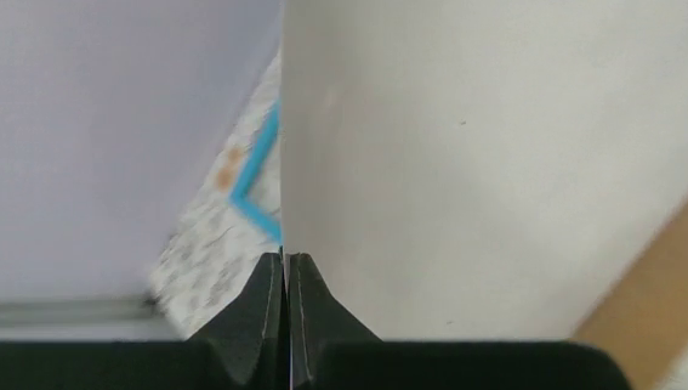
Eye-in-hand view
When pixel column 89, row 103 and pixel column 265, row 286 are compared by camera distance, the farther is pixel column 89, row 103.
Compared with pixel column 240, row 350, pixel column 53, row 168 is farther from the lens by fifty-five centimetres.
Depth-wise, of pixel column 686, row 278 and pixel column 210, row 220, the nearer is pixel column 686, row 278.
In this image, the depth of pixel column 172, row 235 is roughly eighty-five centimetres.
